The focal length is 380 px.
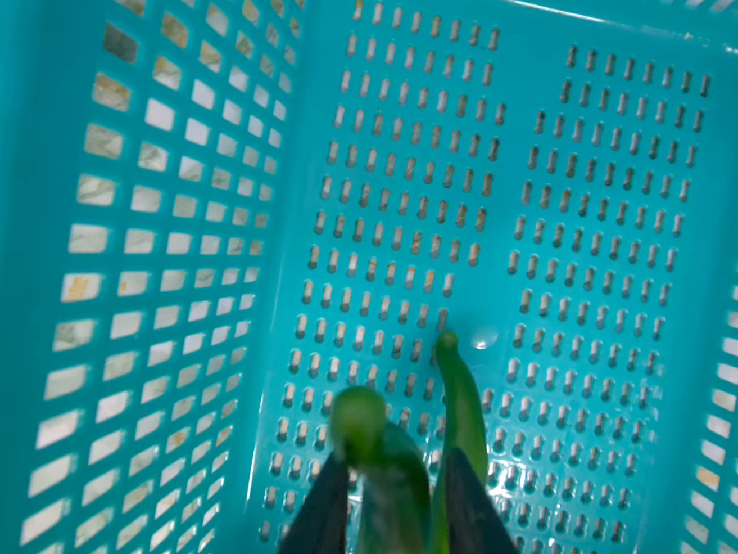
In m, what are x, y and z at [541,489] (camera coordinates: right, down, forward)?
(0.080, 0.091, 0.177)

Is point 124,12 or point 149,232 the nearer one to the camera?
point 124,12

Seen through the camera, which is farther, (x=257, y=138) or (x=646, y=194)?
(x=646, y=194)

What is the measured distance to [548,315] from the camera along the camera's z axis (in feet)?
0.562

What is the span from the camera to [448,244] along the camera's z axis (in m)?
0.170

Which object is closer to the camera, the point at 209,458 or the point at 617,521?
the point at 209,458

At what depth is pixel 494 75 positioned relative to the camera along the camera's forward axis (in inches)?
6.46

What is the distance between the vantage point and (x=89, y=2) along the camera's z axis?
0.077 meters

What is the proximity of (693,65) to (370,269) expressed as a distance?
17.0 centimetres

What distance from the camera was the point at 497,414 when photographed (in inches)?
6.87

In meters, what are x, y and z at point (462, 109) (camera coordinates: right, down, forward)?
(0.043, -0.072, 0.167)

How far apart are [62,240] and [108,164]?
0.019 metres

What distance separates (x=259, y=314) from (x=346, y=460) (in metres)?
0.089

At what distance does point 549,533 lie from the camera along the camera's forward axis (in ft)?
0.584

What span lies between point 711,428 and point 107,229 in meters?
0.238

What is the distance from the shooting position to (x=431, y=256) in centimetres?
17.1

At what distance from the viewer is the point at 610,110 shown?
0.537ft
